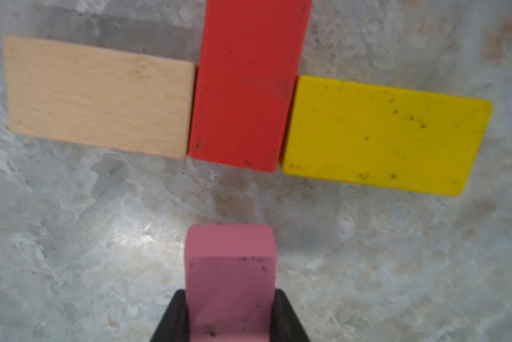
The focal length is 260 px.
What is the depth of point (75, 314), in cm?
12.2
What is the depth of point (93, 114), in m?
0.086
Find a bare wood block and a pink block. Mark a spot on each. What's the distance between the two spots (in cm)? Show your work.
Bare wood block: at (86, 94), depth ≈ 8.5 cm
Pink block: at (231, 253), depth ≈ 7.8 cm
Offset in the image plane ≈ 6.5 cm
Depth offset = 8.5 − 7.8 = 0.7 cm
Straight-line distance = √(offset in the image plane² + depth offset²) = √(6.5² + 0.7²) = 6.5 cm
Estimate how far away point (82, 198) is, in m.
0.108
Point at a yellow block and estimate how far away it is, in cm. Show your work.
Position in the image: (367, 134)
Edge pixels: (289, 124), (477, 149)
Size in pixels = √((477 − 289)² + (149 − 124)²) = 190 px
Actual size ≈ 6.3 cm
Depth = focal length × actual size ÷ size in pixels = 260 × 6.3 ÷ 190 = 8.6 cm
